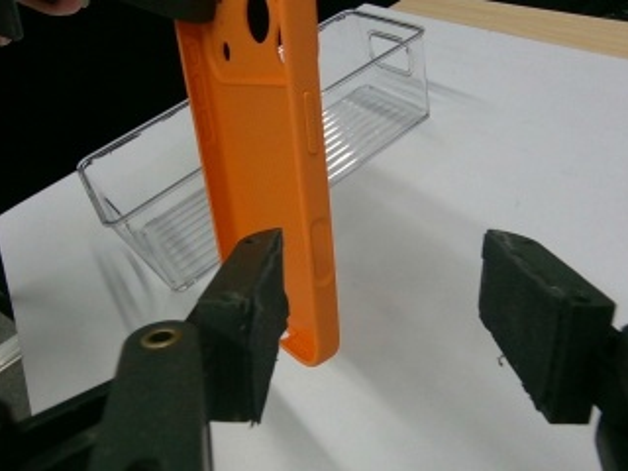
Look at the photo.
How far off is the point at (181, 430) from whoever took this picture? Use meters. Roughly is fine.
I'd say 0.05 m.
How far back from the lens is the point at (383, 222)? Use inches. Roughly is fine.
Close to 11 in.
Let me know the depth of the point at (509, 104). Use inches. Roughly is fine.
Close to 13 in.
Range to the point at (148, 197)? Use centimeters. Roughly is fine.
It's roughly 39 cm from the lens.
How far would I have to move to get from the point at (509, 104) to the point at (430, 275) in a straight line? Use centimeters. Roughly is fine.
About 18 cm, straight-line.
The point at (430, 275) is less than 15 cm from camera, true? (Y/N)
N
